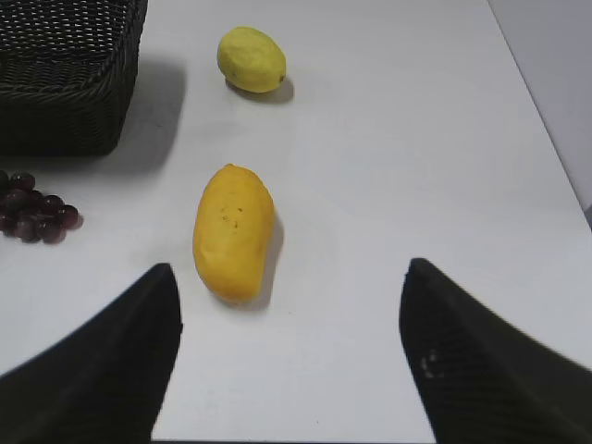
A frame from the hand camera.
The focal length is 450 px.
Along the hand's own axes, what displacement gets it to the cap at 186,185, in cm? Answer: I can't see the cap here.
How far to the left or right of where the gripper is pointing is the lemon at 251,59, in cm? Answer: 3.6 cm to the left
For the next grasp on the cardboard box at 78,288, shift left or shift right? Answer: I can't answer that: there isn't a cardboard box in the photo.
